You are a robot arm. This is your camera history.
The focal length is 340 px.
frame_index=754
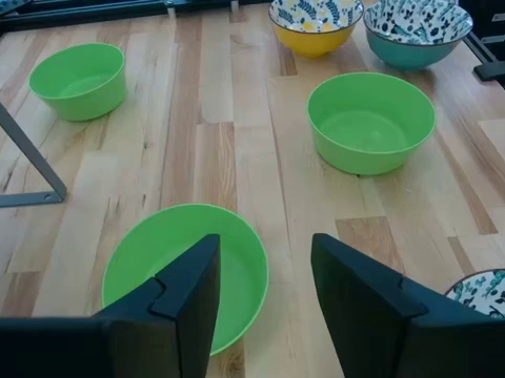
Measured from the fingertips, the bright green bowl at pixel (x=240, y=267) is 18.3cm away.
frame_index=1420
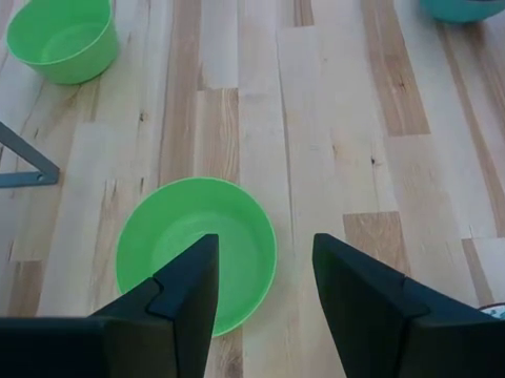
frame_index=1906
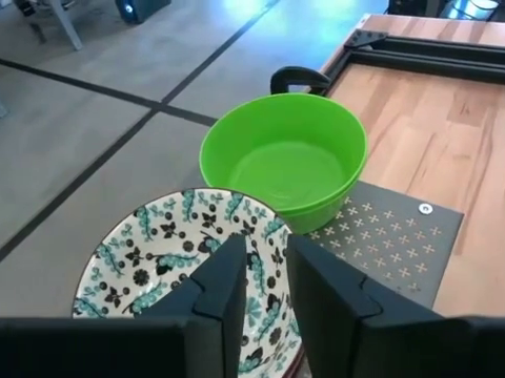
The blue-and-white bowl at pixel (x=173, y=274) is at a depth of 21.6cm.
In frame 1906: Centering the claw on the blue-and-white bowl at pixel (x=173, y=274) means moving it 5.1cm left and 6.7cm down.
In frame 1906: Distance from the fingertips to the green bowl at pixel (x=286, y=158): 19.7cm.
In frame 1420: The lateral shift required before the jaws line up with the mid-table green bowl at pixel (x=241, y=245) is 0.7cm left.
